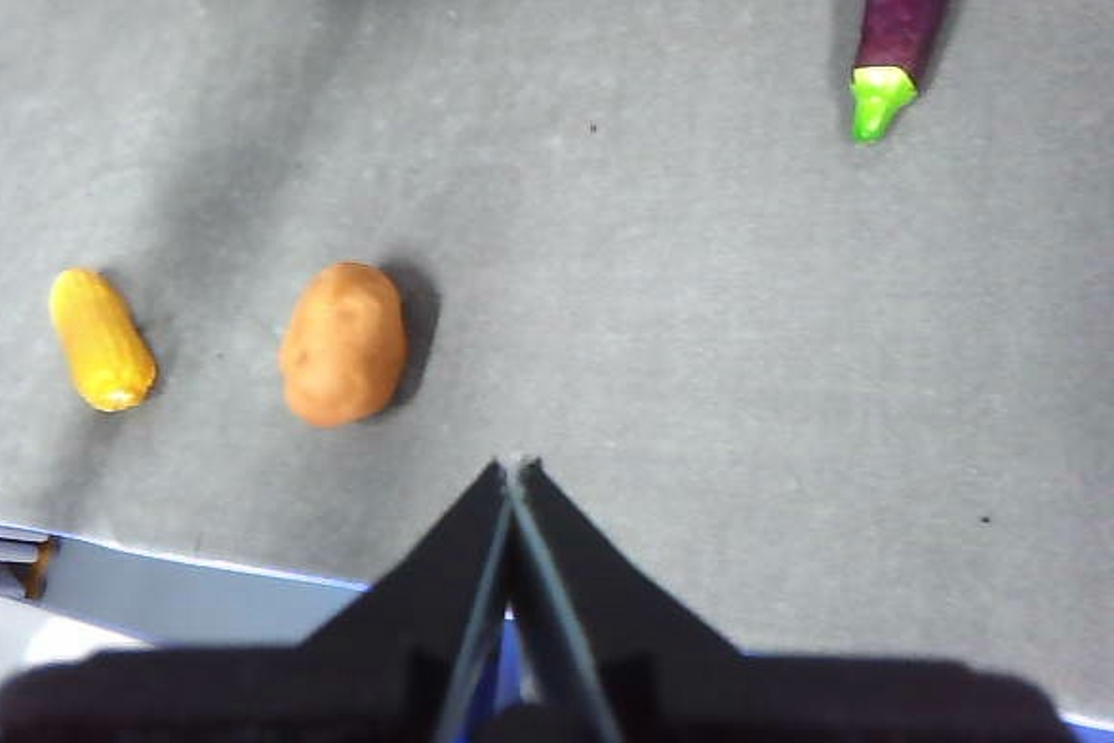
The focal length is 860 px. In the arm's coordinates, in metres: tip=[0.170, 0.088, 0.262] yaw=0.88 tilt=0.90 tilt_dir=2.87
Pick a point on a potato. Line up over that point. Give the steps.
Potato: pixel (345, 338)
Where the gripper would land: (806, 624)
Offset right in the image: about -0.201 m
Offset up in the image: about 0.138 m
Image right, in the arm's axes = (cos(yaw), sin(yaw)) = (cos(0.88), sin(0.88)) = (0.637, 0.771)
Image up, in the arm's axes = (-sin(yaw), cos(yaw)) = (-0.771, 0.637)
Move = offset right * image right + offset up * image up = -0.201 * (0.637, 0.771) + 0.138 * (-0.771, 0.637) = (-0.234, -0.067) m
Goal = tip + move = (0.170, 0.088) + (-0.234, -0.067) = (-0.064, 0.021) m
Length of the move = sqrt((-0.234)^2 + (-0.067)^2) = 0.243 m
Lined up before the move (within 0.02 m)? 0.243 >= 0.02, so no
